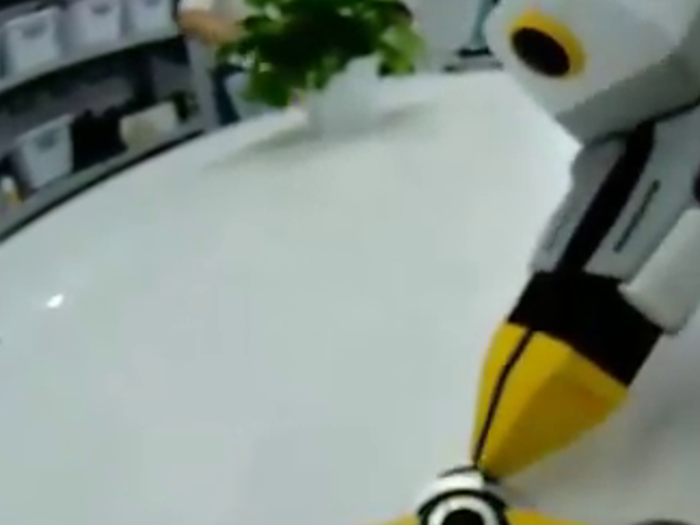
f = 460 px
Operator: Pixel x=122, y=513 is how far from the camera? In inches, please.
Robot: Looks like 6.4 in.
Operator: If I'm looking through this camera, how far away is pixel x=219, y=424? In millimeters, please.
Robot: It's 202 mm away.
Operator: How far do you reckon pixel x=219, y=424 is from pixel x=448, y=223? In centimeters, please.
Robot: That's roughly 23.0 cm.
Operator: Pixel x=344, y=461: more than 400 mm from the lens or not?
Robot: No
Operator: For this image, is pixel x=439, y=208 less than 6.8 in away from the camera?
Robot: No
